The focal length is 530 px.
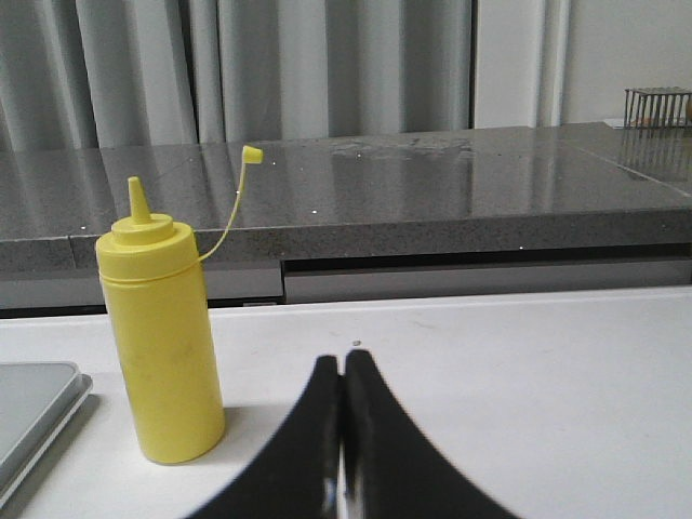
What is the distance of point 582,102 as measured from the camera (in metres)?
1.111

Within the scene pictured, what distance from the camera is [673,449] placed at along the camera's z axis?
0.367 m

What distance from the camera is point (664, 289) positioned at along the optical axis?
59.0 centimetres

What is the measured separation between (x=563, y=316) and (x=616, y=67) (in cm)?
76.9

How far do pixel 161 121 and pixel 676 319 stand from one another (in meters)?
1.008

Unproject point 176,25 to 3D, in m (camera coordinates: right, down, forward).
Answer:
(-0.337, -0.451, 1.090)

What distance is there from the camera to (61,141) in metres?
1.204

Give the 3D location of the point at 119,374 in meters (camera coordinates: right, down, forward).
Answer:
(-0.206, 0.118, 0.496)

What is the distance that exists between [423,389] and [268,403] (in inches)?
5.07

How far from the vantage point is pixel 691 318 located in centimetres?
52.8

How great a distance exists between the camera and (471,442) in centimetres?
38.5

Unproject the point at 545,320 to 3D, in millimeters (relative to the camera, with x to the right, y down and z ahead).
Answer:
(204, 74, 539)

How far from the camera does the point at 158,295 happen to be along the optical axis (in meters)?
0.333

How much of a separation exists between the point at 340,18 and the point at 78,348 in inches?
33.04

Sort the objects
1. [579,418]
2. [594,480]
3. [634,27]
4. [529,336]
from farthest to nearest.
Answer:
1. [634,27]
2. [529,336]
3. [579,418]
4. [594,480]

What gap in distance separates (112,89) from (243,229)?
74.4 centimetres

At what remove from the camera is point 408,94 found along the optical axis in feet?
3.749

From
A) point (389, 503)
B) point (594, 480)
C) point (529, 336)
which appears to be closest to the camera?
point (389, 503)

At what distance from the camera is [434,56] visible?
114.3 cm

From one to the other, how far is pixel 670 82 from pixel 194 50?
3.218 feet

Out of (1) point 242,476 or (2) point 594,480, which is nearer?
(1) point 242,476

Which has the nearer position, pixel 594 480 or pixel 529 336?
pixel 594 480

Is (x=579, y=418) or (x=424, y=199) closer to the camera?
(x=579, y=418)
